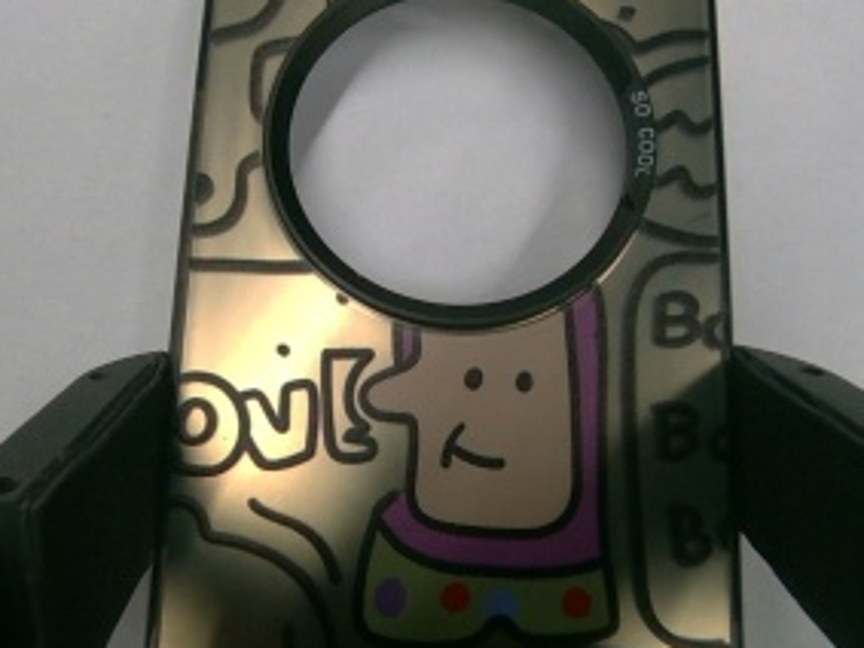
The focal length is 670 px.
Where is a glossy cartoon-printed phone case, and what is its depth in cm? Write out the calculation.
Pixel: (450, 533)
Edge pixels: (175, 345), (722, 345)
Size in the image = 722 - 175 = 547 px
Actual size ~ 7.0 cm
Depth = focal length * actual size / size in the image = 670 * 7.0 / 547 = 8.6 cm
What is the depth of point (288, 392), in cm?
8.4
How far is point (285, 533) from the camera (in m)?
0.08
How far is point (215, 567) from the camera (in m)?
0.08
